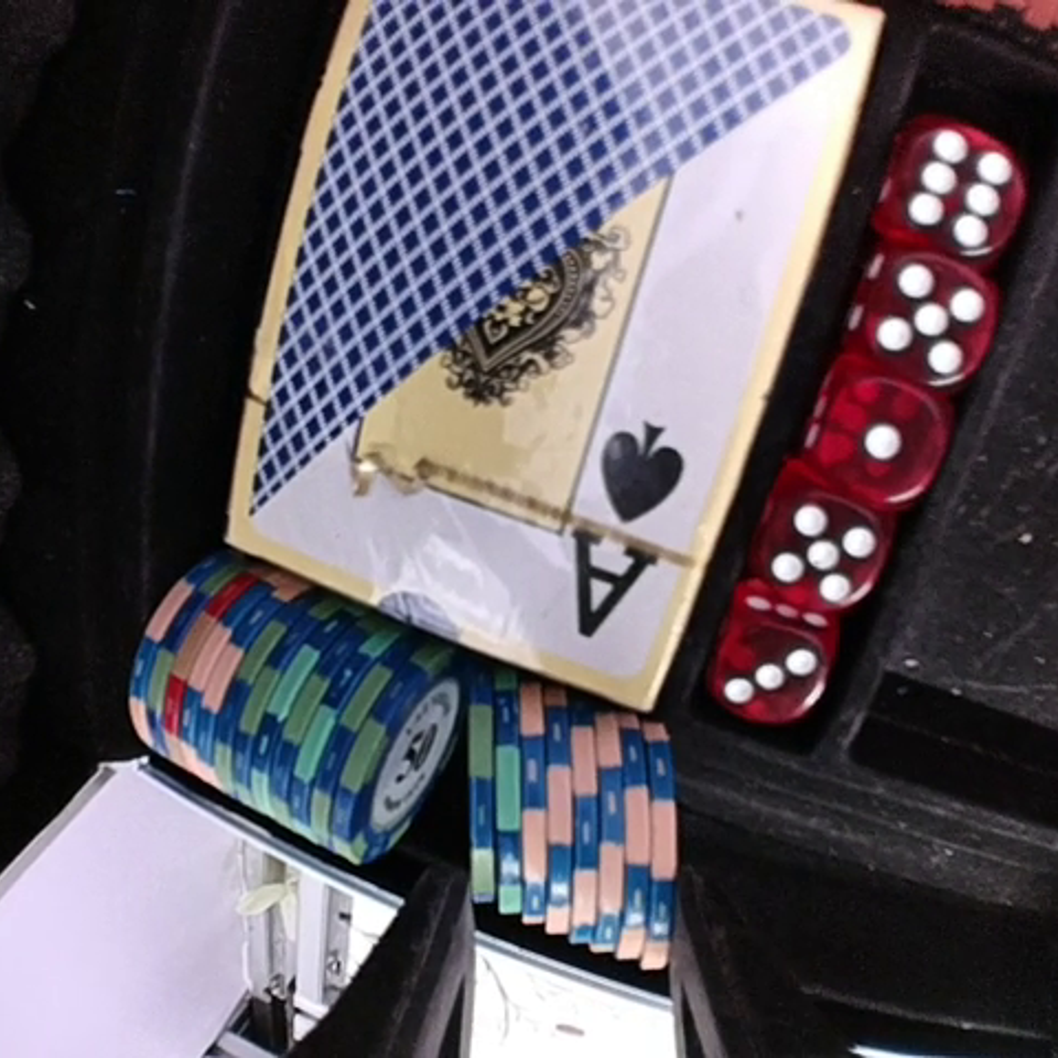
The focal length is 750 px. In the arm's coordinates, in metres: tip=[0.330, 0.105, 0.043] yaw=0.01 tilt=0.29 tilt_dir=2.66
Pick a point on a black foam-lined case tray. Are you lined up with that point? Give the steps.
Black foam-lined case tray: pixel (1028, 772)
Going straight down, the gripper lands at: (571, 900)
Gap right in the image ~ 0.070 m
Gap up in the image ~ 0.005 m
Image right, in the arm's axes = (cos(yaw), sin(yaw)) = (cos(0.01), sin(0.01)) = (1.000, 0.010)
Image up, in the arm's axes = (-sin(yaw), cos(yaw)) = (-0.010, 1.000)
Move = gap right * image right + gap up * image up = 0.070 * (1.000, 0.010) + 0.005 * (-0.010, 1.000) = (0.070, 0.006) m
Target = tip + move = (0.330, 0.105) + (0.070, 0.006) = (0.400, 0.111) m
Distance to move = sqrt(0.070**2 + 0.006**2) = 0.070 m
Lined up (within 0.02 m)? 0.070 >= 0.02, so no
